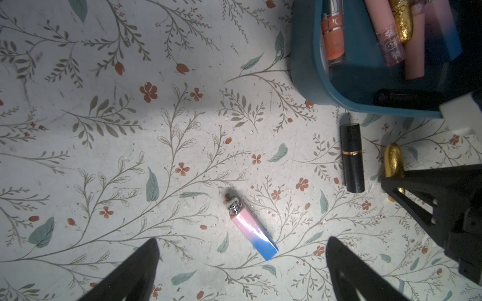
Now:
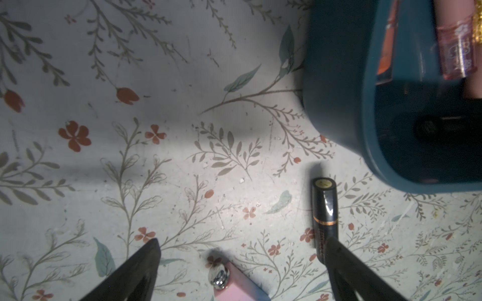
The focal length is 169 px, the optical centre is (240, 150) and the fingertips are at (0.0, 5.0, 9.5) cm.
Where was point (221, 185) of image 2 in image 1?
[237, 135]
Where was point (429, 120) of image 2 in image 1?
[381, 92]
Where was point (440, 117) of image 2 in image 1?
[388, 90]
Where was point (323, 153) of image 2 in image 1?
[308, 116]
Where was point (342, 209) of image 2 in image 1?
[328, 164]
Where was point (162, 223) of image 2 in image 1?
[195, 161]
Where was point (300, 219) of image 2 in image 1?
[295, 169]
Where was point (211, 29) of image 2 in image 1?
[234, 31]
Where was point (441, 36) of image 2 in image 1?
[379, 38]
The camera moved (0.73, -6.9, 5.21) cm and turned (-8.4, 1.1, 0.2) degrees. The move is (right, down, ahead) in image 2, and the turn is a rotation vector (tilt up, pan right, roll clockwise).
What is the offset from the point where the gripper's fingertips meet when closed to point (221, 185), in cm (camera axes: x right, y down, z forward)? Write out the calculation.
In image 1: (237, 135)
Lens distortion: small
With the camera's turn undone = (237, 135) rotated by (8.4, -1.1, -0.2) degrees = (234, 110)
Shift in y = 110 - 185 = -75 px
Pixels from centre = 110 - 150 = -40 px
Depth = (focal length × move down - pixels from centre × move ahead) / shift = (169 × (-6.9) - (-40) × 5.21) / (-75) = (-1166.1 - (-208.4)) / (-75) = -957.7 / (-75) = 12.8 cm
Right of the camera ≈ -1.5 cm
Down from the camera ≈ 2.5 cm
Offset = (right, down, depth) - fingertips = (-1.5, 2.5, 12.8) - (0.0, 5.0, 9.5) = (-1.5, -2.5, 3.3) cm
Between the fingers? no
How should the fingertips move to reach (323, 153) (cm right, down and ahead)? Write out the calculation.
In image 1: (308, 116)
Lens distortion: small
With the camera's turn undone = (308, 116) rotated by (8.4, -1.1, -0.2) degrees = (307, 89)
Shift in y = 89 - 153 = -64 px
Pixels from centre = 89 - 150 = -61 px
Depth = (focal length × move down - pixels from centre × move ahead) / shift = (169 × (-6.9) - (-61) × 5.21) / (-64) = (-1166.1 - (-317.81)) / (-64) = -848.29 / (-64) = 13.3 cm
Right of the camera = (x - centre x) × depth / focal length = (323 - 240) × 13.3 / 169 = 6.5 cm
Down from the camera = (y - centre y) × depth / focal length = (153 - 150) × 13.3 / 169 = 0.2 cm
Offset = (right, down, depth) - fingertips = (6.5, 0.2, 13.3) - (0.0, 5.0, 9.5) = (6.5, -4.8, 3.8) cm
Between the fingers? no
